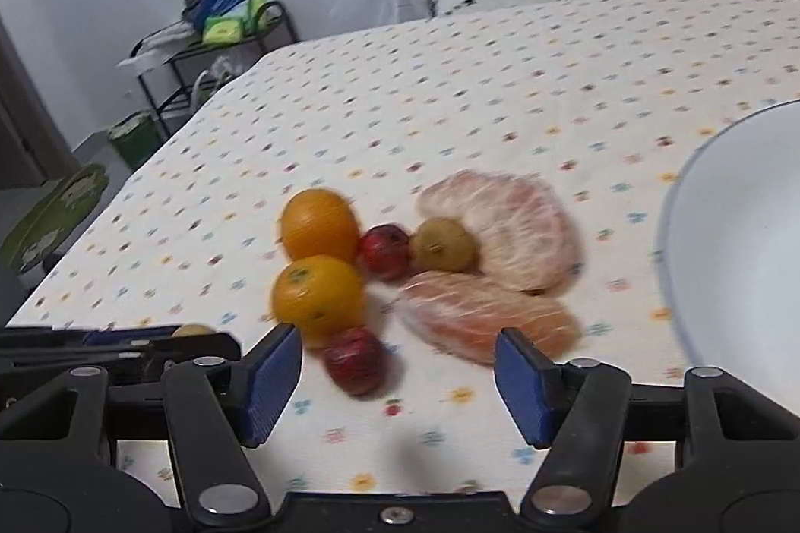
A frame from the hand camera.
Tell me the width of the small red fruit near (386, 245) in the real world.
About 22 millimeters.
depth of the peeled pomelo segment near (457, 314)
About 198 millimeters.
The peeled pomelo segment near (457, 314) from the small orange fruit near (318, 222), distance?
About 81 millimeters.
